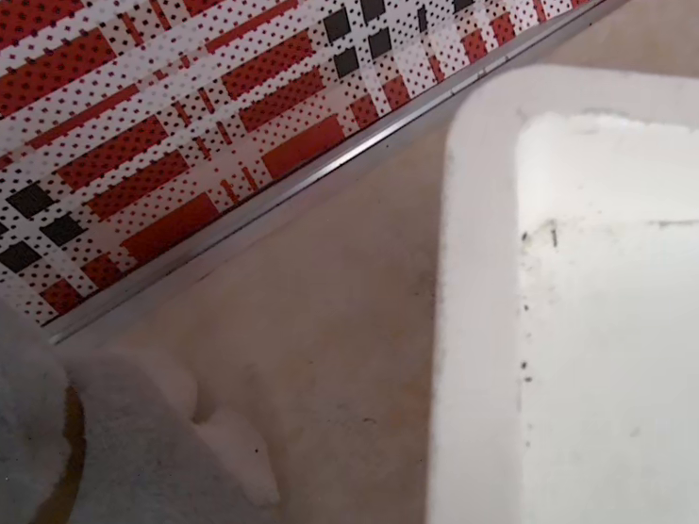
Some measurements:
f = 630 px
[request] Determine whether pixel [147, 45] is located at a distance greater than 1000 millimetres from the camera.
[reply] no
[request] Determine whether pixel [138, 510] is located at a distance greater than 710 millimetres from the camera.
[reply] no
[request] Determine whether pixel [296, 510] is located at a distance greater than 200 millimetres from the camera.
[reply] yes
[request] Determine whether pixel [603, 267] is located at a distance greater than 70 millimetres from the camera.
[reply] yes
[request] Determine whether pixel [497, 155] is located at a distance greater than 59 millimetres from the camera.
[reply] yes
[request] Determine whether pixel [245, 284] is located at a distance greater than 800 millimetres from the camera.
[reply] no
